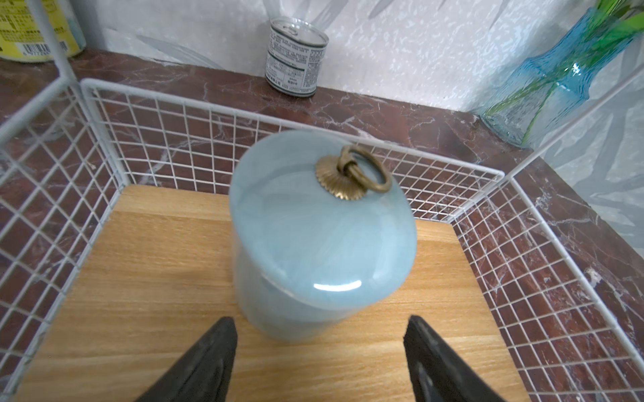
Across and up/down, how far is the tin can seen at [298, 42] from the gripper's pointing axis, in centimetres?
It's 2.5 cm left and 12.3 cm up.

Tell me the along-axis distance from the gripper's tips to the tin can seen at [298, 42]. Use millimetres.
250 mm or so.

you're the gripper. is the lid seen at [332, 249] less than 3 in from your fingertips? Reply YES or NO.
YES.

